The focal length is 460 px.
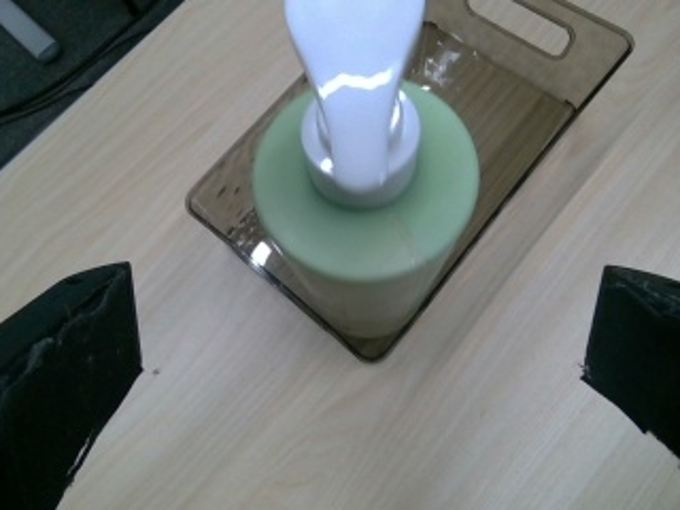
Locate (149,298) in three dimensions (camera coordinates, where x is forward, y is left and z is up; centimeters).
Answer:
(34.8, 14.7, -3.4)

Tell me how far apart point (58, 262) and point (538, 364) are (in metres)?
0.372

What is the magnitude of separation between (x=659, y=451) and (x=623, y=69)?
0.282 m

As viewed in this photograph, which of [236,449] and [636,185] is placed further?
[636,185]

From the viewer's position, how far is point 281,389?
1.062ft

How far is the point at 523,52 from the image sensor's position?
0.352 meters

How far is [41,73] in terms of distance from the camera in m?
1.157

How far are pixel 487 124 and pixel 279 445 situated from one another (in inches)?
11.26

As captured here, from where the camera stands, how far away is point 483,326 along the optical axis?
32.6 centimetres

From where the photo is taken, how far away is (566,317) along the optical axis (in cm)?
32.3

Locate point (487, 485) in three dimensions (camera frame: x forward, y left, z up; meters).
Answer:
(0.299, -0.095, -0.148)

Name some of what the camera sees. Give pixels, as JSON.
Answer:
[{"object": "bottle", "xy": [364, 228]}]

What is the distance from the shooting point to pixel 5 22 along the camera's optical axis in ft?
3.806

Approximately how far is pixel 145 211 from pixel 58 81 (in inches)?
41.27

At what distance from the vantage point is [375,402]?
318 mm

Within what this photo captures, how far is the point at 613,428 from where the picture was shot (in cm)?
30.3

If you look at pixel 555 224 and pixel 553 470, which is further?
pixel 555 224

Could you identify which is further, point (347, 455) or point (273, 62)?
point (273, 62)
